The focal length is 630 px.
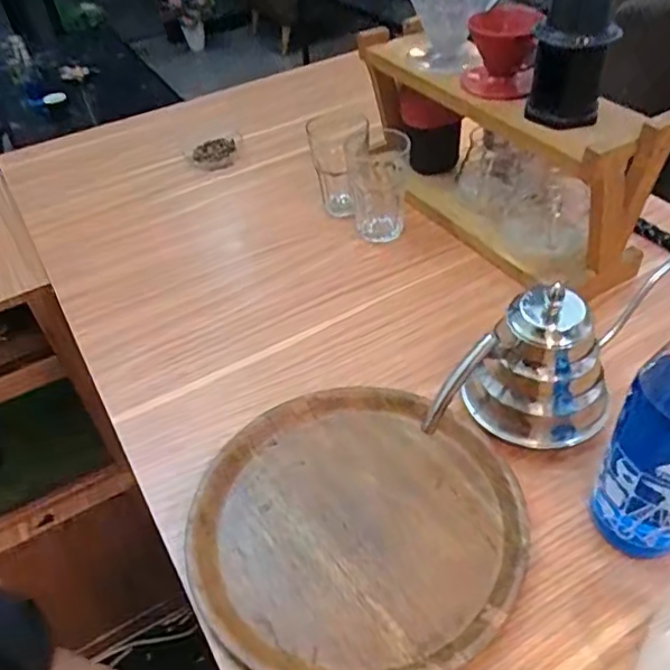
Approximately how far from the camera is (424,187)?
2.948ft

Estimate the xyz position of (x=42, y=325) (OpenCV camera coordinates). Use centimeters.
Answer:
(-44.2, -1.4, 96.6)

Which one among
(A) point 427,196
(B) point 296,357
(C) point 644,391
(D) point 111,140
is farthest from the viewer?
(D) point 111,140

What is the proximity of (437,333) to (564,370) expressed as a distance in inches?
8.08

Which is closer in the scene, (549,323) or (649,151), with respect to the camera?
(549,323)

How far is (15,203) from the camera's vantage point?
1153 millimetres

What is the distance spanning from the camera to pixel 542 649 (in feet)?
1.588

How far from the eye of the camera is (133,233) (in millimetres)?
991

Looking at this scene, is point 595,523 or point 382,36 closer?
point 595,523

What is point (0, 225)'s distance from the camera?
115.3cm

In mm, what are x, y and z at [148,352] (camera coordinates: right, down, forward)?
(-228, 21, 781)

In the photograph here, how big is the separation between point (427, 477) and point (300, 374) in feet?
0.676

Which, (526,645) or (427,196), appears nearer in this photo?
(526,645)

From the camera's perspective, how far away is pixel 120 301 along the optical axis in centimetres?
86.7

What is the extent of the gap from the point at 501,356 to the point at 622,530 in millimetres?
178

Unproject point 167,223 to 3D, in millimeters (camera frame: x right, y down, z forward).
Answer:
(-266, -178, 1017)

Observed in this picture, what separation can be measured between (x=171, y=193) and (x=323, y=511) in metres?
0.678

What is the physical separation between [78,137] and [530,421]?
1.040 metres

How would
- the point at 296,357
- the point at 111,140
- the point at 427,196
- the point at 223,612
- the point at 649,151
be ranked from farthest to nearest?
the point at 111,140 > the point at 427,196 > the point at 296,357 > the point at 649,151 > the point at 223,612

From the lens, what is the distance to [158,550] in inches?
50.54

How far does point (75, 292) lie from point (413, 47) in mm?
581

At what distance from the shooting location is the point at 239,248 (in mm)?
924

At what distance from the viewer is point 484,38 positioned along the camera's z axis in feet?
2.374
